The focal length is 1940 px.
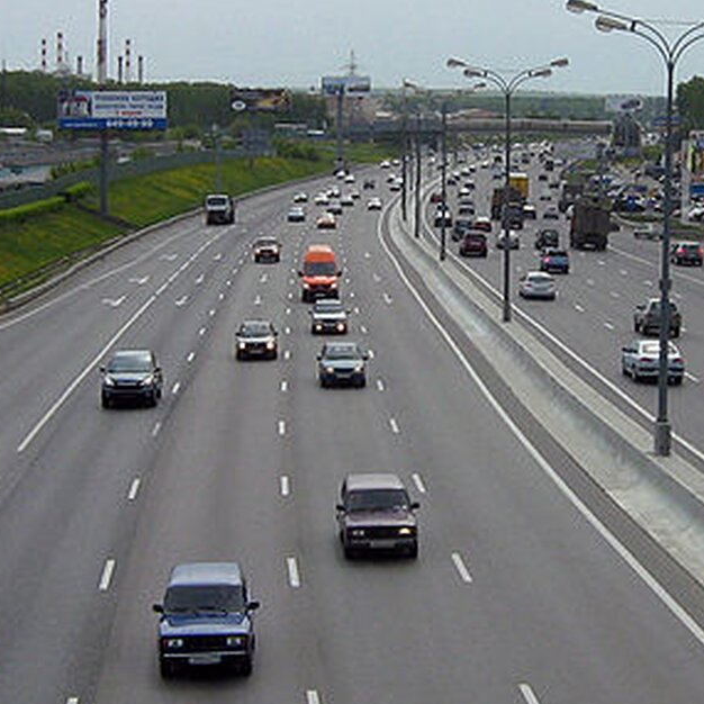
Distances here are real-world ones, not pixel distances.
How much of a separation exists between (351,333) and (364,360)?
13060 mm

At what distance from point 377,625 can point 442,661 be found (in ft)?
7.79

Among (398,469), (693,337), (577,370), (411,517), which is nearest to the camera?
(411,517)

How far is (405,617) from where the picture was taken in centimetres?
2745

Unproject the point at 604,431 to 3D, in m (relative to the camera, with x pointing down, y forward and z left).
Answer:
(1.76, 42.69, -5.59)

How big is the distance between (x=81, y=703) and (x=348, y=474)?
17469mm

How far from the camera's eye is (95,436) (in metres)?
45.8

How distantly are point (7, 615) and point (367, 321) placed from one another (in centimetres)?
4650

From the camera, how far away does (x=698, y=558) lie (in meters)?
31.0

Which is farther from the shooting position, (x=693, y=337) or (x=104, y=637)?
(x=693, y=337)

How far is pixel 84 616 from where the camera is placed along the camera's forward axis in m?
27.6

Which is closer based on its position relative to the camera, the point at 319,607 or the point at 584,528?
the point at 319,607

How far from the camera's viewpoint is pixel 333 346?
55.9m

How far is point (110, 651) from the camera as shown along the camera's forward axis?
84.0 ft

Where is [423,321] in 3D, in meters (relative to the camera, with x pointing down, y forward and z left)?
(-1.18, 74.01, -2.73)

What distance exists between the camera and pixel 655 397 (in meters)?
52.7

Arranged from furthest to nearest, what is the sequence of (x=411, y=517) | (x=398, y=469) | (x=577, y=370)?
(x=577, y=370) → (x=398, y=469) → (x=411, y=517)

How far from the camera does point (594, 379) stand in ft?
184

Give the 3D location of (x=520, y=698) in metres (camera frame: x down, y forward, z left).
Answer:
(4.10, 22.89, -1.99)

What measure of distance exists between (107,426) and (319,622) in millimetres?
20973

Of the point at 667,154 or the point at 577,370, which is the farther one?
the point at 577,370

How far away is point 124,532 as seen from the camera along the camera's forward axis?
33.9m

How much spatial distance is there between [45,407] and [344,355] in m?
8.77
